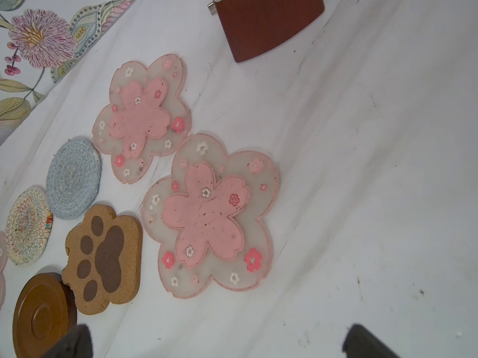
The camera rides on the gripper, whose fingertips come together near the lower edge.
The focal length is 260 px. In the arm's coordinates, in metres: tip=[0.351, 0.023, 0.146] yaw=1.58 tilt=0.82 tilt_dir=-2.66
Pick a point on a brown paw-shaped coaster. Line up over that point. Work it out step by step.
Brown paw-shaped coaster: at (100, 274)
Going straight down, the gripper lands at: (284, 296)
Gap right in the image: about -0.204 m
Gap up in the image: about 0.013 m
Image right, in the arm's axes = (cos(yaw), sin(yaw)) = (cos(1.58), sin(1.58)) = (-0.009, 1.000)
Image up, in the arm's axes = (-sin(yaw), cos(yaw)) = (-1.000, -0.009)
Move = gap right * image right + gap up * image up = -0.204 * (-0.009, 1.000) + 0.013 * (-1.000, -0.009) = (-0.011, -0.204) m
New position = tip + move = (0.351, 0.023) + (-0.011, -0.204) = (0.340, -0.181) m
Distance to move = sqrt((-0.011)^2 + (-0.204)^2) = 0.204 m
Lined up already (within 0.02 m)? 0.204 >= 0.02, so no
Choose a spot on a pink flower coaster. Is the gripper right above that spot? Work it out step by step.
Pink flower coaster: at (206, 207)
Going straight down, the gripper lands at: (284, 296)
Gap right in the image: about -0.071 m
Gap up in the image: about 0.075 m
Image right, in the arm's axes = (cos(yaw), sin(yaw)) = (cos(1.58), sin(1.58)) = (-0.009, 1.000)
Image up, in the arm's axes = (-sin(yaw), cos(yaw)) = (-1.000, -0.009)
Move = gap right * image right + gap up * image up = -0.071 * (-0.009, 1.000) + 0.075 * (-1.000, -0.009) = (-0.074, -0.072) m
New position = tip + move = (0.351, 0.023) + (-0.074, -0.072) = (0.277, -0.049) m
Distance to move = sqrt((-0.074)^2 + (-0.072)^2) = 0.103 m
Lined up (within 0.02 m)? 0.103 >= 0.02, so no
